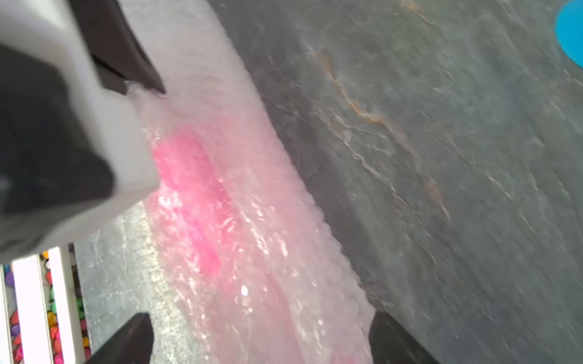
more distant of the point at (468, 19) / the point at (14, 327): point at (468, 19)
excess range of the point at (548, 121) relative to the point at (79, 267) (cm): 6.7
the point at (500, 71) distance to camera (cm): 27.1
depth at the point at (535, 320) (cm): 23.8
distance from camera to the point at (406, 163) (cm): 24.7
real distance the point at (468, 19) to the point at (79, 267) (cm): 40.2
